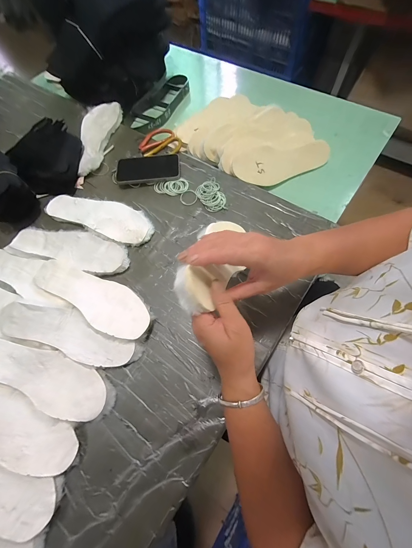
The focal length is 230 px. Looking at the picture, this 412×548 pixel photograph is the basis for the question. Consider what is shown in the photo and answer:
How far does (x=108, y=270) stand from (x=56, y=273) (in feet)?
0.35

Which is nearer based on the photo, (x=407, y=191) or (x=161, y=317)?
(x=161, y=317)

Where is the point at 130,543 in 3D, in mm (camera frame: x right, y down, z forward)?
(-105, 375, 314)

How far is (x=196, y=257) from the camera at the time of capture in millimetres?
240

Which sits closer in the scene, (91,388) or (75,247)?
(91,388)

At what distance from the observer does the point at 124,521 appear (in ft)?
1.06

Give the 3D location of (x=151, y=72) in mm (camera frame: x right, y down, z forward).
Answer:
(-184, -683, 765)

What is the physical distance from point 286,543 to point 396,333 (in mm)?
233

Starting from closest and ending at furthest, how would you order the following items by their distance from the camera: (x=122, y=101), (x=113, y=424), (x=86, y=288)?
(x=113, y=424) → (x=86, y=288) → (x=122, y=101)

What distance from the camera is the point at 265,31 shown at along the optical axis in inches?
47.52

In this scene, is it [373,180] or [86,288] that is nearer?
[86,288]

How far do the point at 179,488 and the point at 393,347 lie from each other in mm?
349

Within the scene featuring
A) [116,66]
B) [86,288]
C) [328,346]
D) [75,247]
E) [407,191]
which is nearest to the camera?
[328,346]

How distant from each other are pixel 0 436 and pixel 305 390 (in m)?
0.46

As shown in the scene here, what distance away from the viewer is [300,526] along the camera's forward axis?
22.6cm

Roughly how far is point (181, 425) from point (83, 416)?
0.16 meters

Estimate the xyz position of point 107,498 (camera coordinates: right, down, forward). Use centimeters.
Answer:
(-14.7, 33.4, 33.5)

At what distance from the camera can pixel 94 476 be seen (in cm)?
34.9

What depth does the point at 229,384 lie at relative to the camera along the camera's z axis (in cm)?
26.3

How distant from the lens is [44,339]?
16.39 inches

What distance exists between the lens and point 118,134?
63.1cm

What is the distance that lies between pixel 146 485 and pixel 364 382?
1.117 ft

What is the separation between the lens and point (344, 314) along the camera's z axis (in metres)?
0.28
